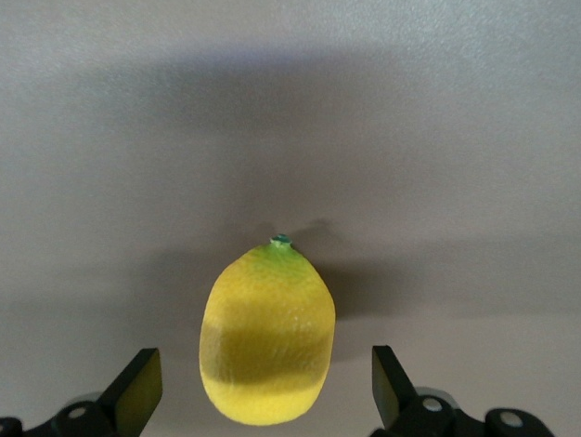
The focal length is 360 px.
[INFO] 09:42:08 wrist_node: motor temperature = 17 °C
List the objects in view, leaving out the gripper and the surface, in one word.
Lemon
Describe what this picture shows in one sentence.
A yellow lemon with a green tip lies on a plain grey surface between two dark gripper jaws, with shadows falling across it.
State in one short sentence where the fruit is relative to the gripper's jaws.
The lemon is between the two black gripper jaws.
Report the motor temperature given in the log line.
17 °C
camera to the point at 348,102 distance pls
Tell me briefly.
Roughly 0.151 meters from the viewpoint.
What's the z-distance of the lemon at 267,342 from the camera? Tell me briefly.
About 0.139 meters from the camera.
